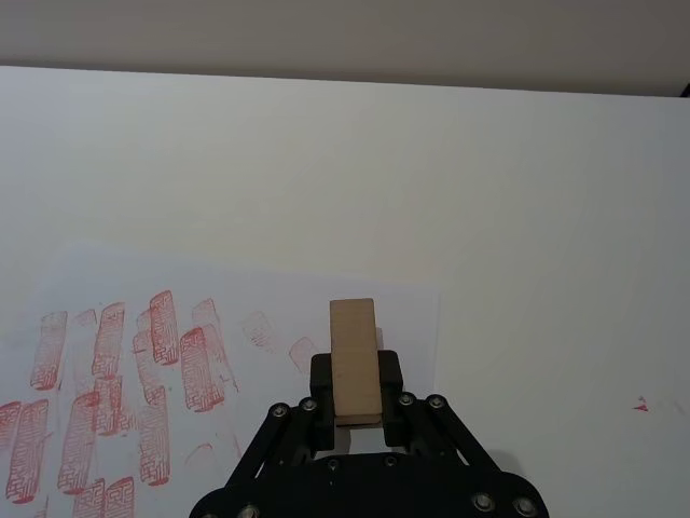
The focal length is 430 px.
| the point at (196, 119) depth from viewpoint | 295 mm |
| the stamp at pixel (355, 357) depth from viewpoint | 168 mm |
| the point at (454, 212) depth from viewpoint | 236 mm |
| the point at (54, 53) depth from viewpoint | 366 mm |
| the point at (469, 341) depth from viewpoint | 199 mm |
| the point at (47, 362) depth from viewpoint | 209 mm |
